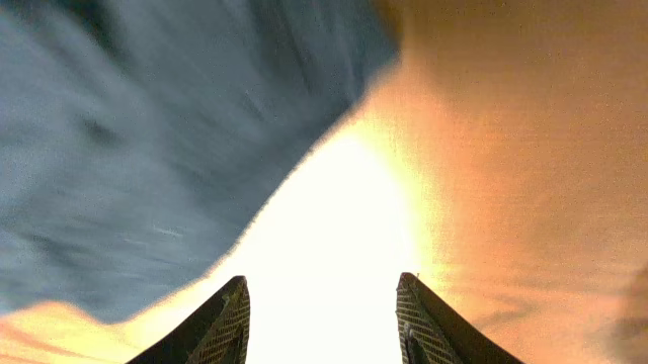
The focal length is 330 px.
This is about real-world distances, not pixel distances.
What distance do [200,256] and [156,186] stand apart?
0.051 meters

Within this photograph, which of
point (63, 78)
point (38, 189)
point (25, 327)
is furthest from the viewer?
point (25, 327)

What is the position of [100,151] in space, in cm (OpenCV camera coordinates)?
(-12.5, -1.7, 18.4)

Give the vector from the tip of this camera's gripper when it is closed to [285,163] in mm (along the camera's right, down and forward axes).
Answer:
(-19, -44, 82)

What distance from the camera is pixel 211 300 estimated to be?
76mm

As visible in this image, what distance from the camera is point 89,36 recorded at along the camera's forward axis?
161mm

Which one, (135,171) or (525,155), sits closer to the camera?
(525,155)

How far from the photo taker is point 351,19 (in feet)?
0.482

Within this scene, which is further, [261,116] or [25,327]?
[25,327]

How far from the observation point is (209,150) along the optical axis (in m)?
0.178

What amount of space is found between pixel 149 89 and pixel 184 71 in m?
0.022

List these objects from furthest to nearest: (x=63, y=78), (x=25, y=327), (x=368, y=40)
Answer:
1. (x=25, y=327)
2. (x=63, y=78)
3. (x=368, y=40)

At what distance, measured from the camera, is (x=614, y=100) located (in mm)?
150

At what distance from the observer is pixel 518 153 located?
163mm

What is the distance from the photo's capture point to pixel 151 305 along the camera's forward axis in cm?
22.7

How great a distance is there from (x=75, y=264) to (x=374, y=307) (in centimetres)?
20.1

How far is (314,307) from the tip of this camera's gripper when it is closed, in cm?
12.8

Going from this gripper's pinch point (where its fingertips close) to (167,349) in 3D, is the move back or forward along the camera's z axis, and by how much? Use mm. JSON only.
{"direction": "back", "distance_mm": 38}

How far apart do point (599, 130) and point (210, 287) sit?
9.23 inches

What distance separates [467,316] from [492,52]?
0.511 feet

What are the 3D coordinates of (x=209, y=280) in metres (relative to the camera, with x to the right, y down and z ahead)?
(-0.073, 0.065, 0.213)

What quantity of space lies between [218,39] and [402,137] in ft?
0.332

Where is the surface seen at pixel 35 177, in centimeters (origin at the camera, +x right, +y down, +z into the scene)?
(-17.1, -0.2, 19.5)

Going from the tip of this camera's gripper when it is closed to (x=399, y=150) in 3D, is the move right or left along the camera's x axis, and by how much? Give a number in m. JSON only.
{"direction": "right", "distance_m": 0.040}

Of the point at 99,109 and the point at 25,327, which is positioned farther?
the point at 25,327

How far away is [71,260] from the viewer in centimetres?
21.8

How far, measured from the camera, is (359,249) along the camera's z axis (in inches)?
7.60
